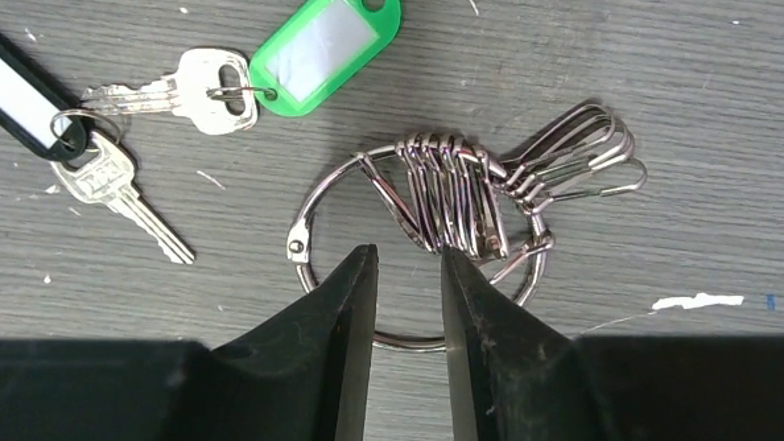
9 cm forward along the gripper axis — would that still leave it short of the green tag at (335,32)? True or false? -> false
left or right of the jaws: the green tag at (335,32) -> left
